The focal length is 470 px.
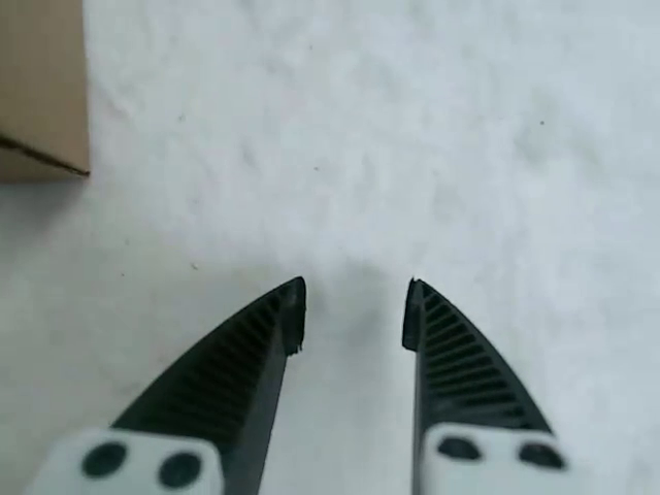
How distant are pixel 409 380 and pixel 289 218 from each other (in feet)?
0.226

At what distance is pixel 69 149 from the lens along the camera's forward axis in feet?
0.463

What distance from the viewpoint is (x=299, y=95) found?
0.164m

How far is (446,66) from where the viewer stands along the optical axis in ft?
0.548

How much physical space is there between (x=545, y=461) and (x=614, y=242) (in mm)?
110

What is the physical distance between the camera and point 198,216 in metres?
0.160

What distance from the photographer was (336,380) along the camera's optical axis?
159 millimetres

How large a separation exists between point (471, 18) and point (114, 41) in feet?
0.411

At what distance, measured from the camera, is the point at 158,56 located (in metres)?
0.163

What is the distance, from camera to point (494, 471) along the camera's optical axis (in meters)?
0.078

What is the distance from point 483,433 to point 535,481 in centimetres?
1.1

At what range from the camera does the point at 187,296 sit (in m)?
0.158

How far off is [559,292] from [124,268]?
149 mm

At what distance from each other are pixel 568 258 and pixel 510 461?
104 millimetres

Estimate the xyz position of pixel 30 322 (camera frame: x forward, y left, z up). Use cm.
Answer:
(15.7, 9.8, -2.7)

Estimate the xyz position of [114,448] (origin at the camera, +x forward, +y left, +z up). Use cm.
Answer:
(7.5, 3.3, -3.3)

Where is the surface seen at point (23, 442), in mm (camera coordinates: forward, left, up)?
(154, 99, -67)

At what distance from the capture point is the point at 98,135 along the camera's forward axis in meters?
0.160
